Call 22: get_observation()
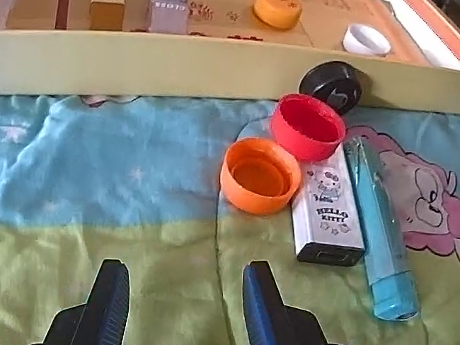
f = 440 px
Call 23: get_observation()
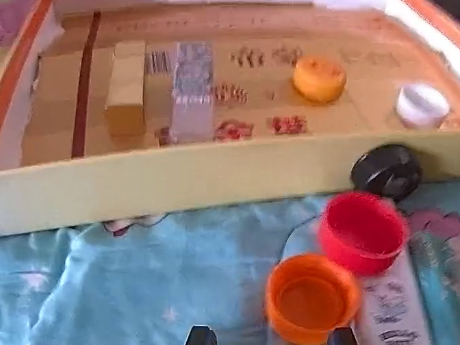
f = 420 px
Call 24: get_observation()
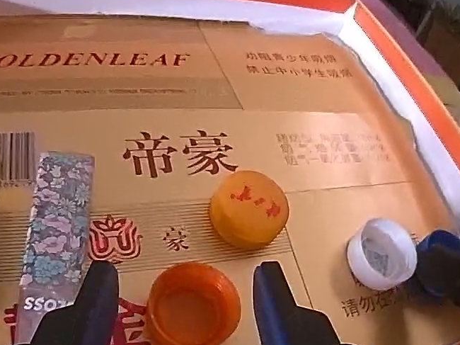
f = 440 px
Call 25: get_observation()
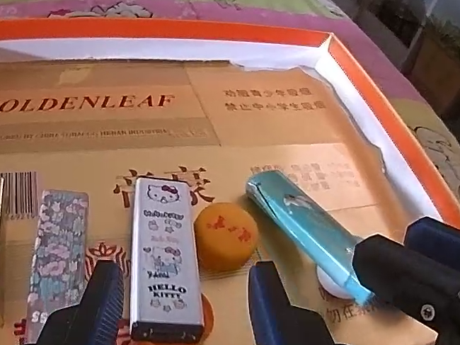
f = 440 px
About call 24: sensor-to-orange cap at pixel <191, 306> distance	140 mm
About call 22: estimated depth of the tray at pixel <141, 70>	182 mm
